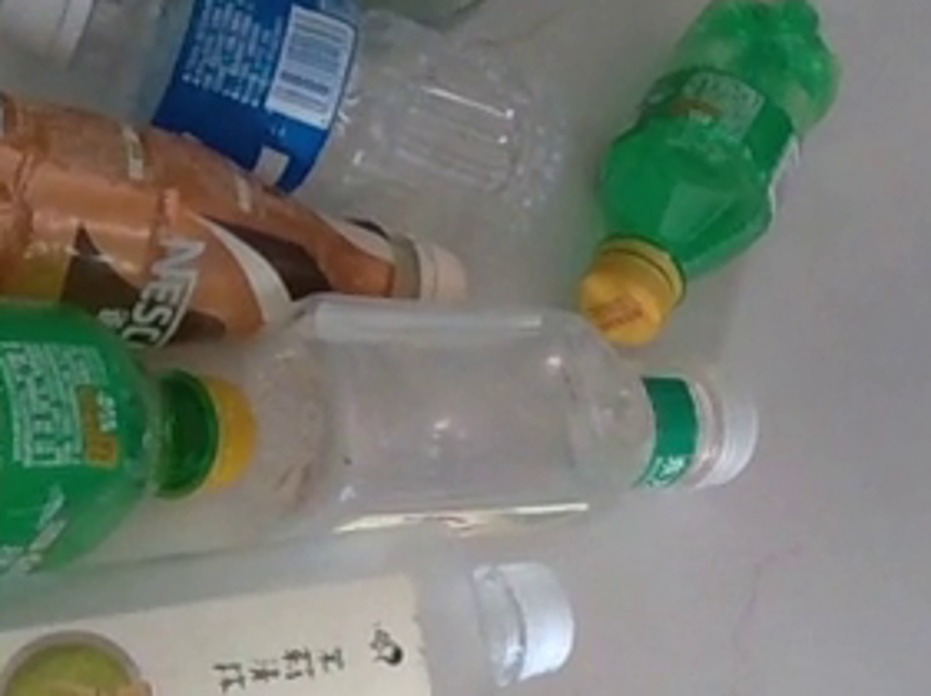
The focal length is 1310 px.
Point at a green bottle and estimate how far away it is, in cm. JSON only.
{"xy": [690, 180], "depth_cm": 42.4}
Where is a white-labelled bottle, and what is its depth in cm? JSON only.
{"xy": [130, 684], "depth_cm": 26.4}
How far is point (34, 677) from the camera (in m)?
0.255
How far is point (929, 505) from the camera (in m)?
0.500
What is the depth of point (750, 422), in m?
0.415
